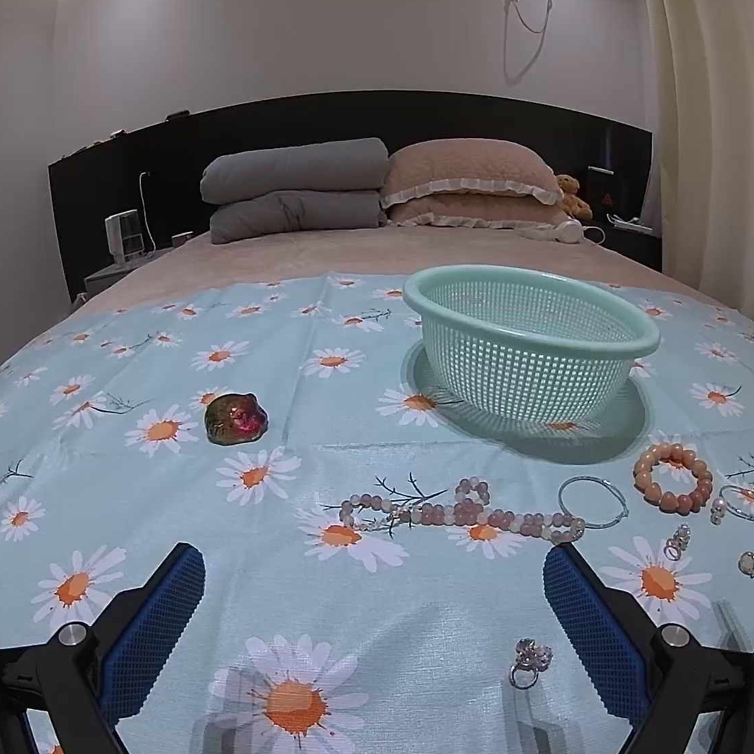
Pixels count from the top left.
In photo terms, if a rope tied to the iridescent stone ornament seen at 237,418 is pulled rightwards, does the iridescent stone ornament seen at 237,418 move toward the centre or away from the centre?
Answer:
toward the centre
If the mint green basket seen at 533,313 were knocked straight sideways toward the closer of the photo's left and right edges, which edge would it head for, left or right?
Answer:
right
